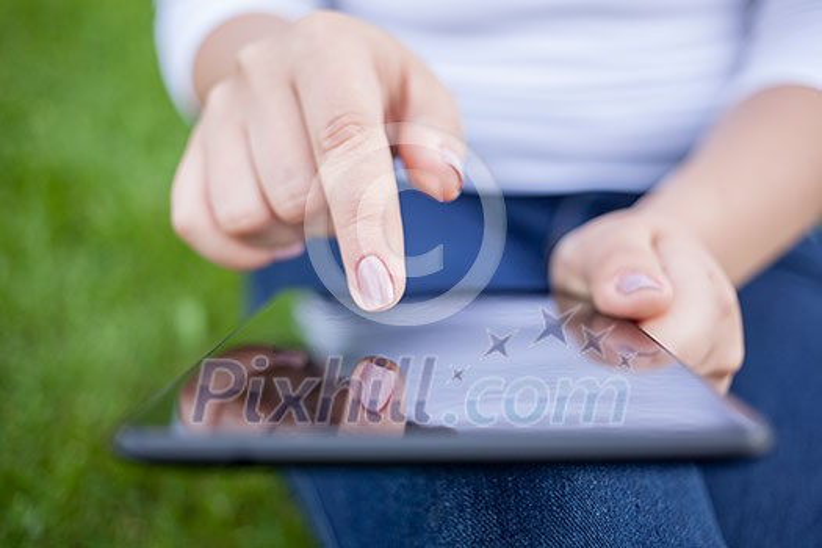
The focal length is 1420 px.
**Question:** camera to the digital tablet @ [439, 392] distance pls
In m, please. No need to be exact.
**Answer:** Around 0.43 meters.

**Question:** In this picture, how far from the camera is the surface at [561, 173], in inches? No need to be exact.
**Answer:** Around 25 inches.

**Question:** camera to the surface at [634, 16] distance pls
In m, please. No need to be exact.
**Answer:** Around 0.62 meters.

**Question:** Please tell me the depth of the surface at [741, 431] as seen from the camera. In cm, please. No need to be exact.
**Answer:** Around 37 centimeters.

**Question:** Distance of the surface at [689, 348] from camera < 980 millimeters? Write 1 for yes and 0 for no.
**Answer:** 1

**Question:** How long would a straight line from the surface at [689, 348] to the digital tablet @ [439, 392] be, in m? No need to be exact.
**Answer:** Around 0.11 meters.

